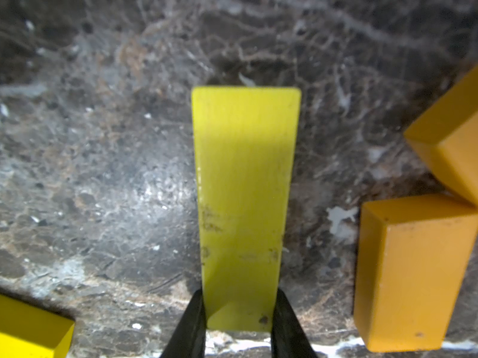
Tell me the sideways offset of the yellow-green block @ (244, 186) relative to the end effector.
right 0.2 cm
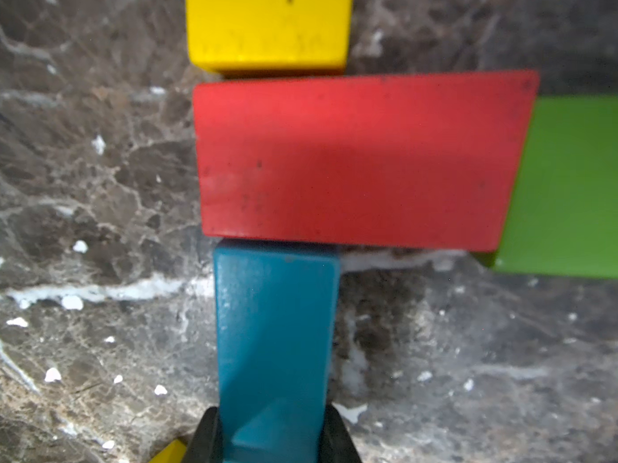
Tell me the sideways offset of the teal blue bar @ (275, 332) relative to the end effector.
right 0.1 cm
